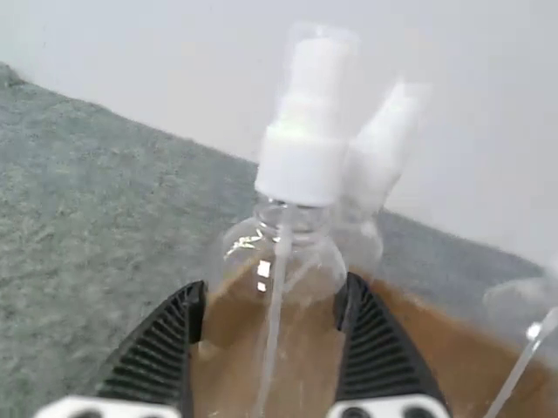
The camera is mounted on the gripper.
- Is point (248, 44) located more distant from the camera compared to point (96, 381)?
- yes
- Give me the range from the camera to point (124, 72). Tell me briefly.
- The camera is 14.4 inches from point (124, 72).
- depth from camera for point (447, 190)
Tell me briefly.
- Estimated at 13.4 inches.
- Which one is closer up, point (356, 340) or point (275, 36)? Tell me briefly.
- Point (356, 340), it seems.
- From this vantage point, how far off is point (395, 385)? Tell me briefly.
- About 3.2 inches from the camera.
